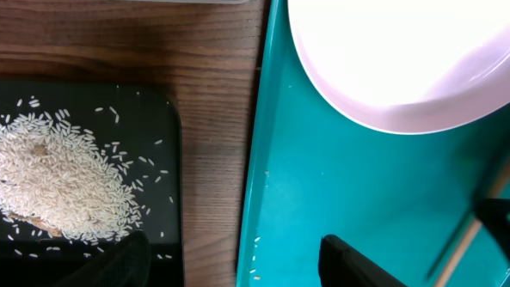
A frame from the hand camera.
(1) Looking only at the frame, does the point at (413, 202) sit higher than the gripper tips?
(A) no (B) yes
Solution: B
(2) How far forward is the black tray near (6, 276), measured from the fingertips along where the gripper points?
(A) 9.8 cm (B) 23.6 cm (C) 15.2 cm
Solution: A
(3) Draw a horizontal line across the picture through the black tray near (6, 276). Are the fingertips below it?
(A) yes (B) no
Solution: B
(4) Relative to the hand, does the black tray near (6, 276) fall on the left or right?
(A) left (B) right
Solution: A
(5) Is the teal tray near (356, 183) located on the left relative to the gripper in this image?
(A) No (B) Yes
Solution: A
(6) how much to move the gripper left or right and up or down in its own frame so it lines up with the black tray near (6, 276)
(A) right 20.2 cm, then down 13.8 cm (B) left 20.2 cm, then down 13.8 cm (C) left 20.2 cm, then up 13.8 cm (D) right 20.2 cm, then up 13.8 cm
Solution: B
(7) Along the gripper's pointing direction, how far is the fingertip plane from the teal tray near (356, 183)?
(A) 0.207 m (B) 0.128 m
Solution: B
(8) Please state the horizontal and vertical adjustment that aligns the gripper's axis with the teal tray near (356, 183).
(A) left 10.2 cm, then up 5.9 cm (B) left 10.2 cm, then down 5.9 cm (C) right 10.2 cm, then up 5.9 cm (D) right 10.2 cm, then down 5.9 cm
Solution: D
